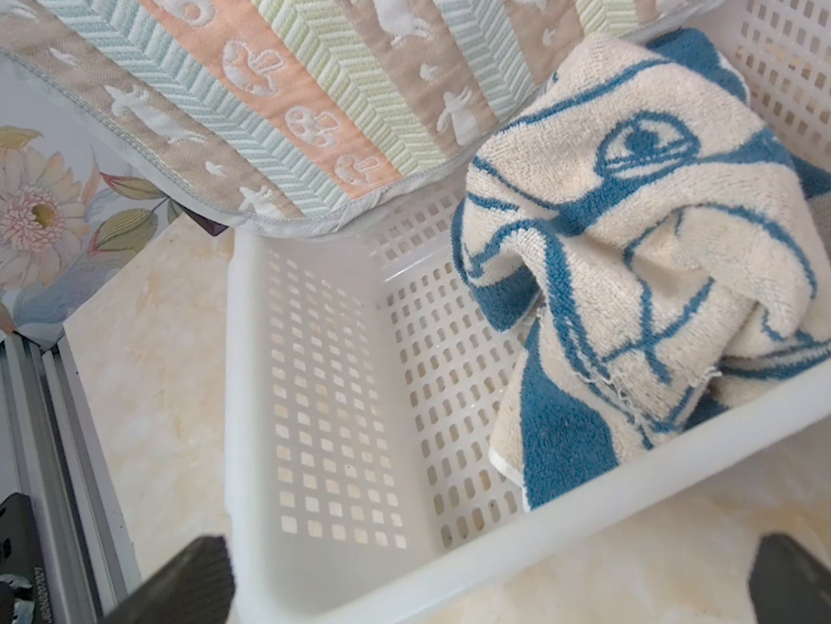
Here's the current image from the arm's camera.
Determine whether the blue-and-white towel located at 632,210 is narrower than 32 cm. yes
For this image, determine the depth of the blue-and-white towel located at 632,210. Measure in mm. about 210 mm
